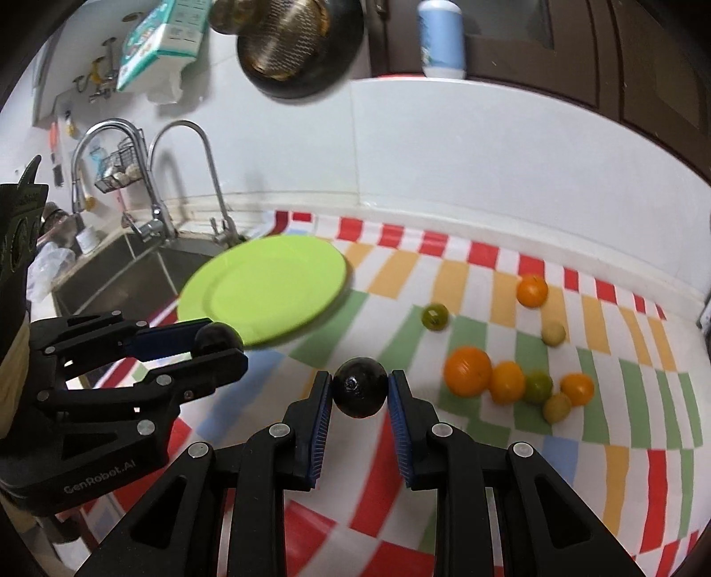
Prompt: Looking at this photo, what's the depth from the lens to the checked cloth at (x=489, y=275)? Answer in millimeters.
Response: 333mm.

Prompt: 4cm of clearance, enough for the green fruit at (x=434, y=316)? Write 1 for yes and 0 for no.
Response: 1

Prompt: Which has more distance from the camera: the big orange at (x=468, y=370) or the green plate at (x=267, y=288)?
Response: The green plate.

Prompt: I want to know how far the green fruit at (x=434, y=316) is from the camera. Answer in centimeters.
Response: 25.5cm.

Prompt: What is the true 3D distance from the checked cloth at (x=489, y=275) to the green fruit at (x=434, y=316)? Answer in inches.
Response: 5.4in.

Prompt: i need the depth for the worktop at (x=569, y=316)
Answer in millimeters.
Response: 265mm.

